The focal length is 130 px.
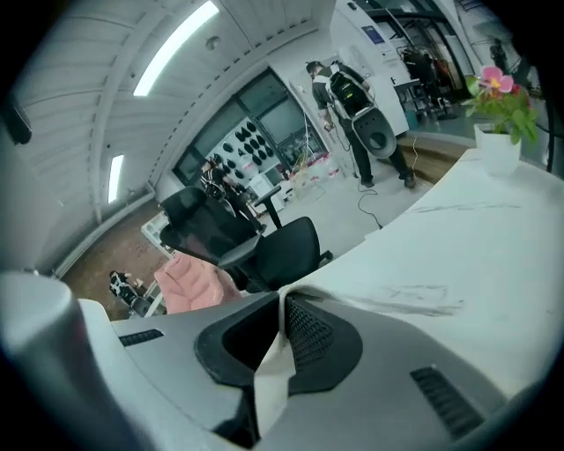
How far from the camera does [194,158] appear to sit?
2.855 meters

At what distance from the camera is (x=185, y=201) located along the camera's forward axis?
68.9 centimetres

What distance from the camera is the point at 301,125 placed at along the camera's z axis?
225.6 centimetres

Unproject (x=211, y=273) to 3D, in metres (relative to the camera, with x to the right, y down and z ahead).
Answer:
(-0.550, 0.345, 0.922)

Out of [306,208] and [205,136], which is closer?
[306,208]

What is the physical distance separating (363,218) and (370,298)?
1321 mm

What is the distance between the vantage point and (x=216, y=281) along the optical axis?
0.893 meters

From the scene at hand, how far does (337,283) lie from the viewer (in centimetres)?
14.4

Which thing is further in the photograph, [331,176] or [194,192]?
[331,176]

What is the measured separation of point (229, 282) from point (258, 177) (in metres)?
1.996

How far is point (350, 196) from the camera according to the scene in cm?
160.2

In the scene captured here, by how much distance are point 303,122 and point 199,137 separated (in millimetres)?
2456

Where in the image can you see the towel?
(273, 371)

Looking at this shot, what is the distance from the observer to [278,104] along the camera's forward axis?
2.090 metres

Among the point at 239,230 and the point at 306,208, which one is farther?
the point at 306,208

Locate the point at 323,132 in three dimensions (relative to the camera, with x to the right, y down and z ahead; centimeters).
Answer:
(65.7, -154.5, 182.3)

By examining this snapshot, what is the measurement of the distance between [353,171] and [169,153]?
4.119m

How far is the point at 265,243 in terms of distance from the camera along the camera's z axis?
3.355ft
